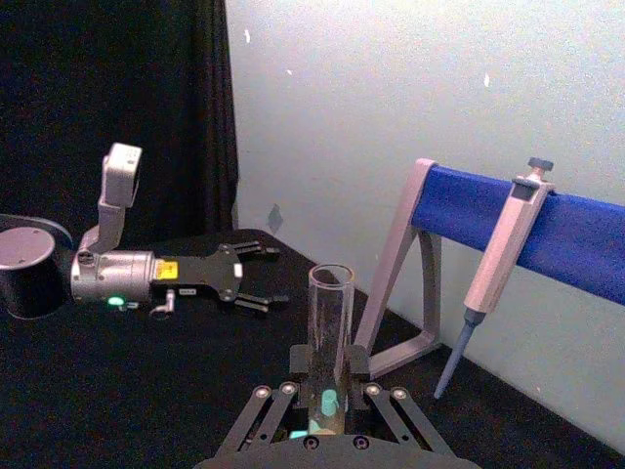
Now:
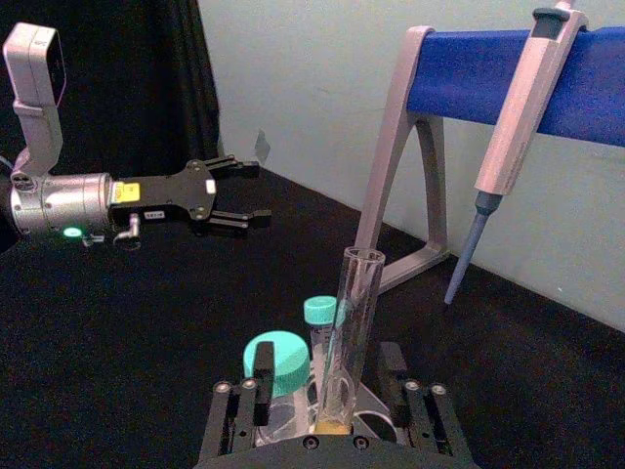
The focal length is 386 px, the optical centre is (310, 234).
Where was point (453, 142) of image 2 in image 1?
[449, 245]
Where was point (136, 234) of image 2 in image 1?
[171, 308]
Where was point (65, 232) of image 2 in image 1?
[110, 300]
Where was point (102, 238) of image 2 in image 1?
[135, 305]
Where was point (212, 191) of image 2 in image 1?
[239, 274]
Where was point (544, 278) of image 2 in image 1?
[525, 377]
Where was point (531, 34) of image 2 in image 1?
[511, 194]
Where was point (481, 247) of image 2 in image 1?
[472, 345]
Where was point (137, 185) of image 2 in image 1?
[175, 263]
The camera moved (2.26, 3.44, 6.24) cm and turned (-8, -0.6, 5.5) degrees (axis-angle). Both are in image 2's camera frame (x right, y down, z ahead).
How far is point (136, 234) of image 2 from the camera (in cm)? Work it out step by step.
Match in image 1: (171, 308)
Lens distortion: small
With the camera's turn undone = (171, 308) rotated by (8, 0.6, -5.5) degrees = (183, 266)
Disparity in x = 183 - 136 = 47 px
Pixels from centre = 183 - 310 = -127 px
Depth = (focal length * move right - pixels from centre * move ahead) / disparity = (386 * 2.26 - (-127) * 6.24) / 47 = (872.36 - (-792.48)) / 47 = 1664.84 / 47 = 35.4 cm
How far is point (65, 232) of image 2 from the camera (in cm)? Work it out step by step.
Match in image 1: (110, 300)
Lens distortion: small
With the camera's turn undone = (110, 300) rotated by (8, 0.6, -5.5) degrees = (123, 264)
Disparity in x = 123 - 65 = 58 px
Pixels from centre = 123 - 310 = -187 px
Depth = (focal length * move right - pixels from centre * move ahead) / disparity = (386 * 2.26 - (-187) * 6.24) / 58 = (872.36 - (-1166.88)) / 58 = 2039.24 / 58 = 35.2 cm
